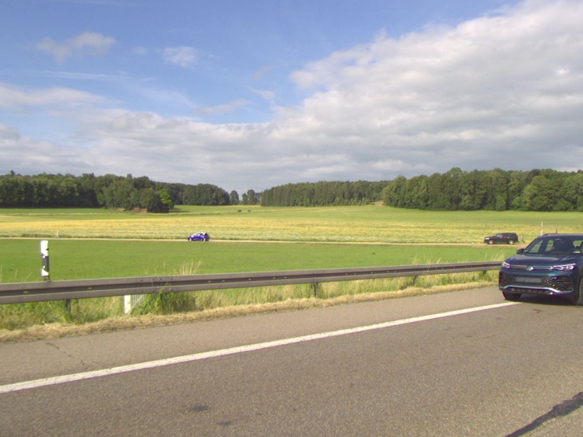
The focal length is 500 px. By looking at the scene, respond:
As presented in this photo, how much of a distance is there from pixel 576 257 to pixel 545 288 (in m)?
0.99

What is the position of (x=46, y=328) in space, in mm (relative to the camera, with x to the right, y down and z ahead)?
(-3765, 1621, 7634)

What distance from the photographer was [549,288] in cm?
1153

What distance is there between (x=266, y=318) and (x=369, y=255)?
50.3 m

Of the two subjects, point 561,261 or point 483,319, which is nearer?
point 483,319

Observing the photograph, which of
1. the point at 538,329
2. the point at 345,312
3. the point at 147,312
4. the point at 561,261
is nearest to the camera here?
the point at 538,329

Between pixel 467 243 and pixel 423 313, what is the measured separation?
74108 millimetres

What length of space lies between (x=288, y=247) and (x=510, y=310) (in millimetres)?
63675

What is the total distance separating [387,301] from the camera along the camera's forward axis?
1189 centimetres

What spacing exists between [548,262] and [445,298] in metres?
2.45

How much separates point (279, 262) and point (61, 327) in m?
40.0

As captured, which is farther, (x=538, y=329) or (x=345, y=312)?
(x=345, y=312)

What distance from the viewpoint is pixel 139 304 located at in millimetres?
10028

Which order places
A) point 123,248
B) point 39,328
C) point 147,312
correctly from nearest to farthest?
point 39,328 < point 147,312 < point 123,248

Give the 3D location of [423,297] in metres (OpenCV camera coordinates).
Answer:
(3.30, 1.91, 12.67)

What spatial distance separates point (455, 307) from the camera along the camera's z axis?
1086 centimetres

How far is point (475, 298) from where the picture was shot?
41.0 feet

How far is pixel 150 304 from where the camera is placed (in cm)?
934

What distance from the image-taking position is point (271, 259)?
51506 millimetres

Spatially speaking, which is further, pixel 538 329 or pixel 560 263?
pixel 560 263

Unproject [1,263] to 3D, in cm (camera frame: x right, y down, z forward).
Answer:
(-2637, 393, 4515)

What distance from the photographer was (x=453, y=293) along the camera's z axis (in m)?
13.6

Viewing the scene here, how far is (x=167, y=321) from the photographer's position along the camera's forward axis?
868 centimetres
